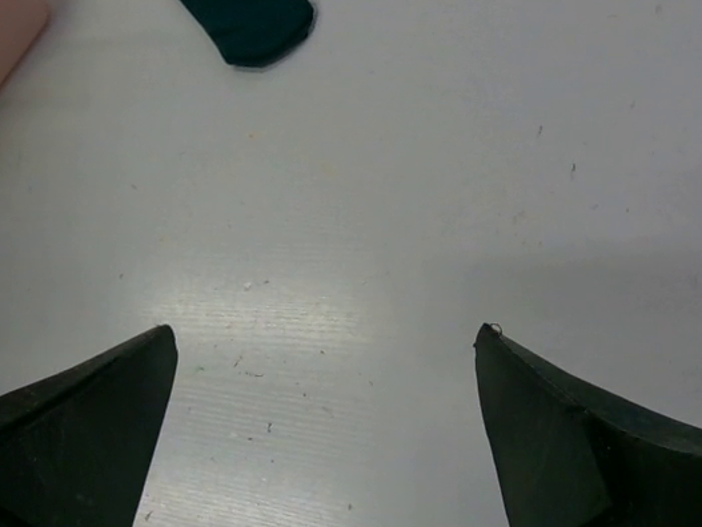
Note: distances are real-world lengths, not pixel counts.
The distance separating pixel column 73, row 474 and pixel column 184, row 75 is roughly 16.2 inches.
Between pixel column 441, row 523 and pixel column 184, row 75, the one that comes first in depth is pixel column 441, row 523.
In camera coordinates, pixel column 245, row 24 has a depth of 16.8 inches.
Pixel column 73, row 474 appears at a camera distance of 3.7 inches.
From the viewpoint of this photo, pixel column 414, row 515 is 12.8 inches away.
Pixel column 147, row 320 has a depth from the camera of 15.6 inches.
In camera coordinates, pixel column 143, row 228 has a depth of 16.4 inches.
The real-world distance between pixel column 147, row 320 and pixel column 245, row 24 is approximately 9.9 inches.
